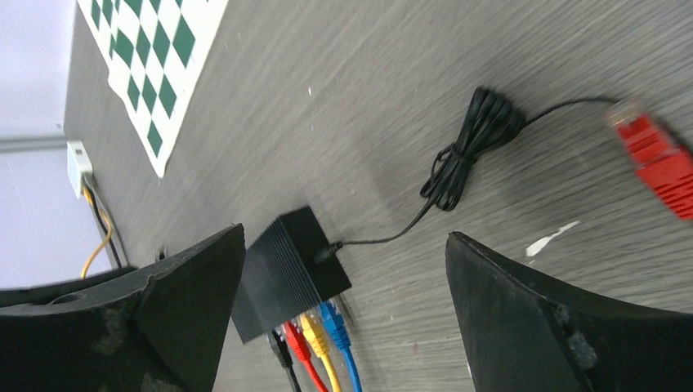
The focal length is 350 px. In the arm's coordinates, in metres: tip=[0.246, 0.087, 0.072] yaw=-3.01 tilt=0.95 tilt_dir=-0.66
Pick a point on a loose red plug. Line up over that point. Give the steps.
Loose red plug: pixel (658, 150)
Spot straight below the gripper: (423, 207)
Offset right in the image ≈ 0.092 m
Offset up in the image ≈ 0.040 m
Image right, in the arm's axes = (cos(yaw), sin(yaw)) = (cos(-3.01), sin(-3.01)) = (-0.991, -0.131)
Image up, in the arm's axes = (-sin(yaw), cos(yaw)) = (0.131, -0.991)
Move = offset right · image right + offset up · image up = 0.092 · (-0.991, -0.131) + 0.040 · (0.131, -0.991) = (-0.086, -0.052) m
Target = tip + move = (0.246, 0.087) + (-0.086, -0.052) = (0.160, 0.035) m
Distance to move = √((-0.086)² + (-0.052)²) = 0.100 m
Lined up to begin with (within 0.02 m)? 0.100 ≥ 0.02, so no
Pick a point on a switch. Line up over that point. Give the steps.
Switch: pixel (286, 261)
Spot straight below the gripper: (423, 207)
Offset right in the image ≈ -0.089 m
Offset up in the image ≈ -0.052 m
Image right, in the arm's axes = (cos(yaw), sin(yaw)) = (cos(-3.01), sin(-3.01)) = (-0.991, -0.131)
Image up, in the arm's axes = (-sin(yaw), cos(yaw)) = (0.131, -0.991)
Move = offset right · image right + offset up · image up = -0.089 · (-0.991, -0.131) + (-0.052) · (0.131, -0.991) = (0.081, 0.063) m
Target = tip + move = (0.246, 0.087) + (0.081, 0.063) = (0.327, 0.150) m
Distance to move = √(0.081² + 0.063²) = 0.103 m
Lined up to begin with (within 0.02 m)? 0.103 ≥ 0.02, so no
